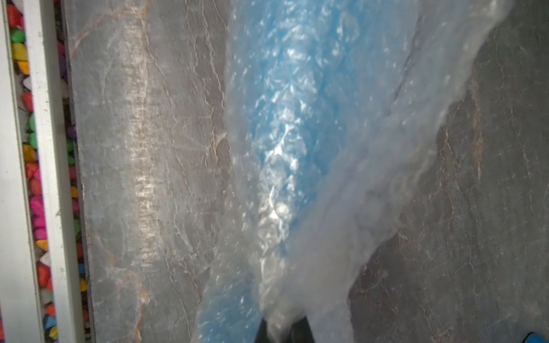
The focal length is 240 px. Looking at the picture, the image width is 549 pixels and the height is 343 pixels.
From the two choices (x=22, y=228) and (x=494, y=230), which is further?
(x=494, y=230)

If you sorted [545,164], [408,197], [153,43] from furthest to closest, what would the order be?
[545,164] → [408,197] → [153,43]

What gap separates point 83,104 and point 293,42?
14.6 centimetres

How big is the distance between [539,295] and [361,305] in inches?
7.55

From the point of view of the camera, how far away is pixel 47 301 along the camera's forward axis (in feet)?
0.532

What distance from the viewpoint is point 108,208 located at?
15.7 cm

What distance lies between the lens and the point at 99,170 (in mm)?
155

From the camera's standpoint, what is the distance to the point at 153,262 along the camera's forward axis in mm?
165

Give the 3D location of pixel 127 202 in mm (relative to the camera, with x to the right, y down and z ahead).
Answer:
(-96, 19, 159)

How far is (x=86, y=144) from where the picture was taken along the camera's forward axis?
152 millimetres

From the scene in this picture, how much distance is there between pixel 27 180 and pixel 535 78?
39.2cm

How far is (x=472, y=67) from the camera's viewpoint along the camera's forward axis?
192 millimetres

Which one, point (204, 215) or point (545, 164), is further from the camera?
point (545, 164)

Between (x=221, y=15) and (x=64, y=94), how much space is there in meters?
0.106

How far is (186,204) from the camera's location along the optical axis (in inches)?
6.50

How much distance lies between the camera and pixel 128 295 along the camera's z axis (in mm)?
164

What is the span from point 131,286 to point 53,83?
0.418 feet

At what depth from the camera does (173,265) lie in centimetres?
16.7

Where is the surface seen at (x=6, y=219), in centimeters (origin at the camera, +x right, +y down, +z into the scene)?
(-16.7, 2.8, 15.2)

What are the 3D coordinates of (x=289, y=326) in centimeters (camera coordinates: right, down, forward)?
(0.5, 4.5, 7.4)

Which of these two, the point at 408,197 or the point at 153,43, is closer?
the point at 153,43

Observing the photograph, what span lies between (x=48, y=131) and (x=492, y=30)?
12.87 inches

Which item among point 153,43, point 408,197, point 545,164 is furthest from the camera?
point 545,164
